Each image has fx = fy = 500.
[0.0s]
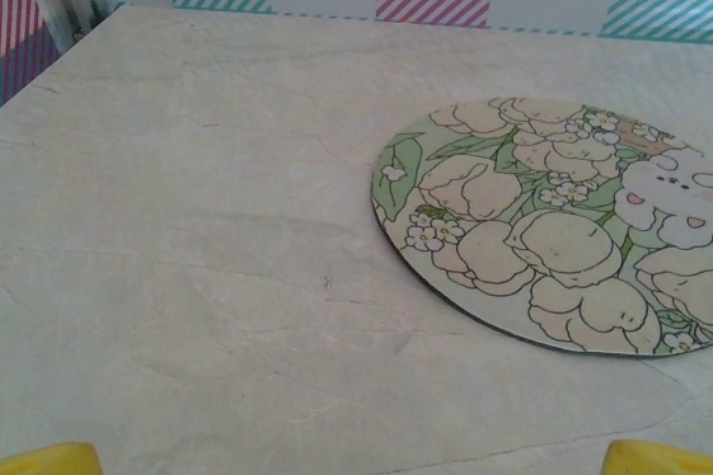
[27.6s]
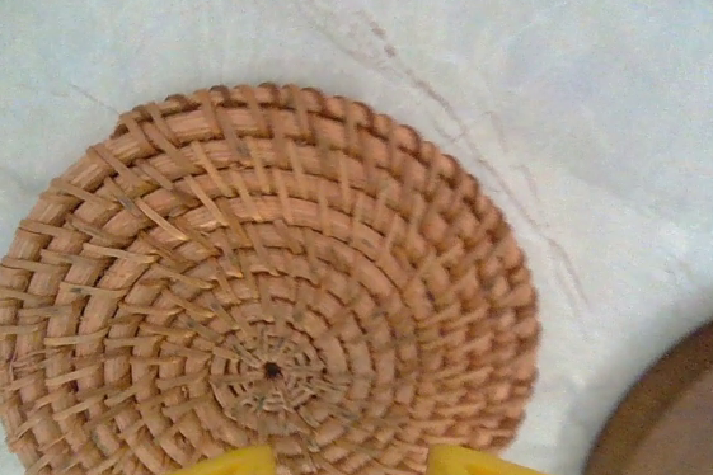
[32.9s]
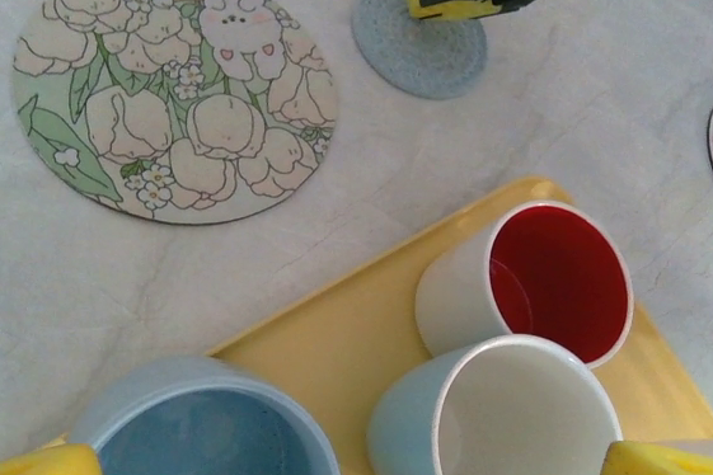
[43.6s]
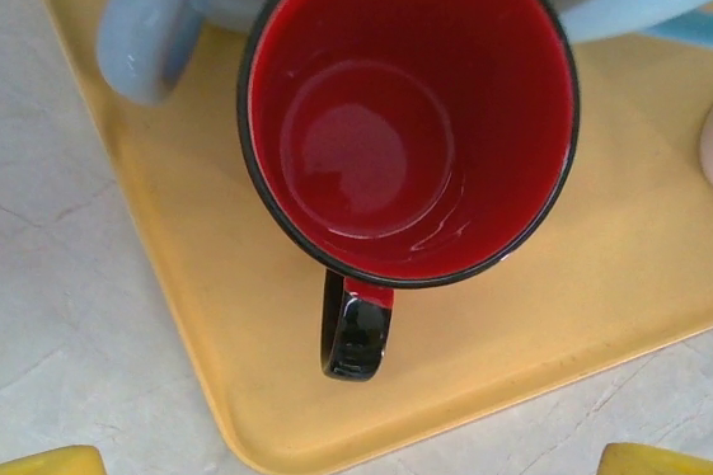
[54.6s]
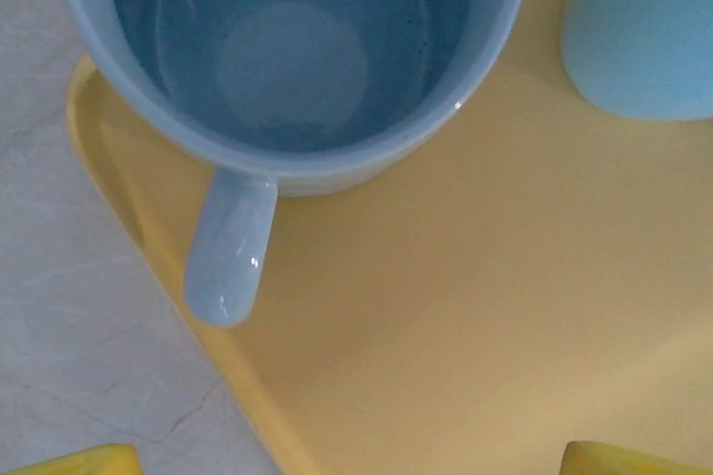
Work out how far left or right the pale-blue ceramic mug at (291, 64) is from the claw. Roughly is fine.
2 cm to the left

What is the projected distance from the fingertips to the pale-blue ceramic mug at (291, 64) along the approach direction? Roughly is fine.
~12 cm

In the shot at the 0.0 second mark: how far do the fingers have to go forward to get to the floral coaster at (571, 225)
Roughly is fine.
~15 cm

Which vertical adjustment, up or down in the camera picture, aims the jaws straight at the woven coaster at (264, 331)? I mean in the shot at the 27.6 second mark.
up

